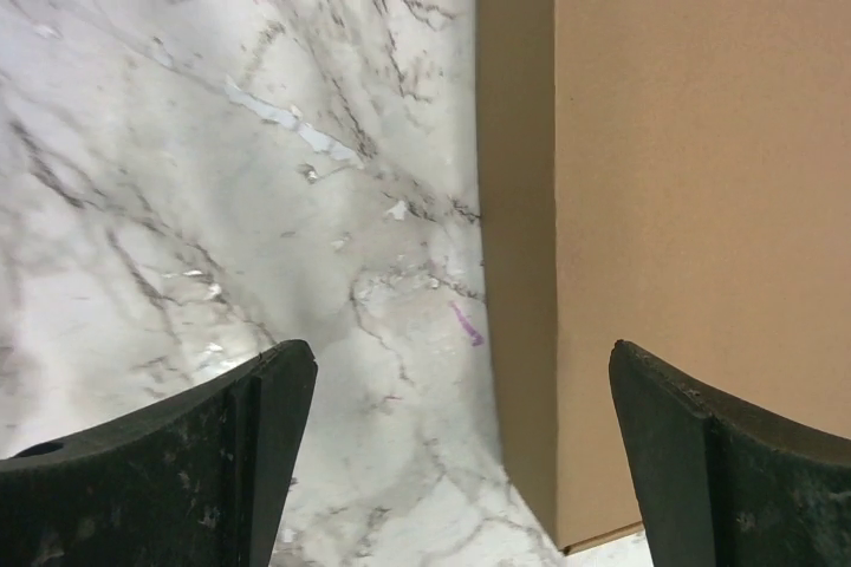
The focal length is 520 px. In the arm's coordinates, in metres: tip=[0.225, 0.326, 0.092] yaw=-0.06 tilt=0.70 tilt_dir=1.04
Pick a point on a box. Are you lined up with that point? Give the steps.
Box: pixel (709, 130)
Spot straight below the gripper: (403, 288)
Error right in the picture ≈ 0.095 m
Error up in the picture ≈ 0.062 m
Picture right, in the arm's axes = (cos(yaw), sin(yaw)) = (cos(-0.06), sin(-0.06)) = (0.998, -0.060)
Picture up, in the arm's axes = (-sin(yaw), cos(yaw)) = (0.060, 0.998)
Move = error right × picture right + error up × picture up = 0.095 × (0.998, -0.060) + 0.062 × (0.060, 0.998) = (0.099, 0.056) m
Target = tip + move = (0.225, 0.326) + (0.099, 0.056) = (0.324, 0.382) m
Distance to move = √(0.099² + 0.056²) = 0.114 m
Lined up (within 0.02 m)? 0.114 ≥ 0.02, so no
